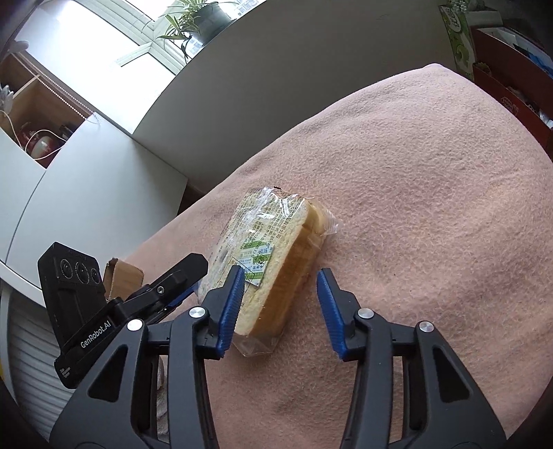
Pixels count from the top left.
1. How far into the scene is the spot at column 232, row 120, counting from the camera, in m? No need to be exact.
0.62
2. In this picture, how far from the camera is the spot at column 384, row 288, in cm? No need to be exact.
11
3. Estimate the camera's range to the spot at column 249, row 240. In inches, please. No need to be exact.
5
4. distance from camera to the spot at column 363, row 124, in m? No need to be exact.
0.18
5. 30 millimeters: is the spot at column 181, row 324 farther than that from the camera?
yes
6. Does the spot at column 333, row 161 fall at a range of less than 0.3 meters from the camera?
yes
